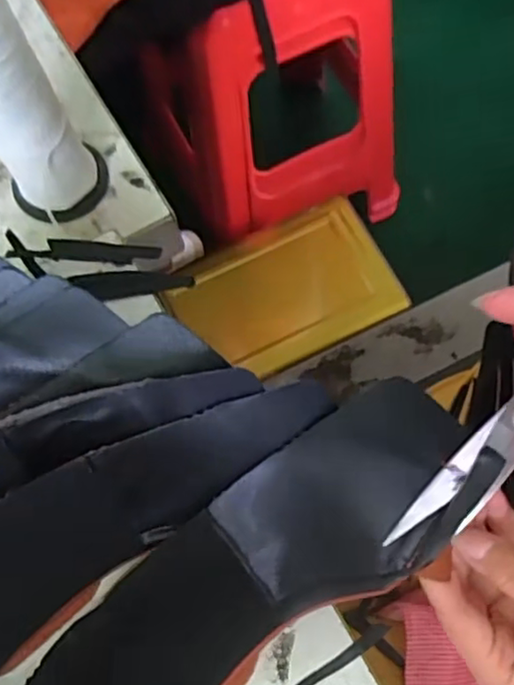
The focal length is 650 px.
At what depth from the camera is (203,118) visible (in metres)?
1.121

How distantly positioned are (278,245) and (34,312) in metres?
0.739

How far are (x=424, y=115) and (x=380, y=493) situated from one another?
1.264m

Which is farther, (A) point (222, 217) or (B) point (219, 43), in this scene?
(A) point (222, 217)

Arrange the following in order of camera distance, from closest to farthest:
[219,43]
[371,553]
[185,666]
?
[371,553] < [185,666] < [219,43]

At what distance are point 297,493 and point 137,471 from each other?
0.232 feet

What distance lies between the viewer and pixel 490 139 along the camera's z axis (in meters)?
1.319

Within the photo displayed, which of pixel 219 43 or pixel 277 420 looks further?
pixel 219 43

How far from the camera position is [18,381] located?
1.018 ft

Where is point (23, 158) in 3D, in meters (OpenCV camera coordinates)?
(-0.127, -0.095, 0.417)

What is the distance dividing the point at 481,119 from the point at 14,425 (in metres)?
1.315

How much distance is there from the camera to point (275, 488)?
28.0 cm

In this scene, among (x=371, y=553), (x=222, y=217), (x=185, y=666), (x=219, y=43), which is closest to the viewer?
(x=371, y=553)

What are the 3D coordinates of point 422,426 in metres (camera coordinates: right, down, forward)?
(0.070, 0.037, 0.266)

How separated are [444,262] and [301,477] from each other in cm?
114.8

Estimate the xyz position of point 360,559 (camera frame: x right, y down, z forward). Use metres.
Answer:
(0.045, 0.094, 0.262)

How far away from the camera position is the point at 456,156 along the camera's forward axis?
1319 mm

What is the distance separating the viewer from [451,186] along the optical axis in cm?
132.9

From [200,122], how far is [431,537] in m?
0.972

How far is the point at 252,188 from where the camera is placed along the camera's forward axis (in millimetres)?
1150

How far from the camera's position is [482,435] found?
0.837 feet

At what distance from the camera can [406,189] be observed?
1.326 meters
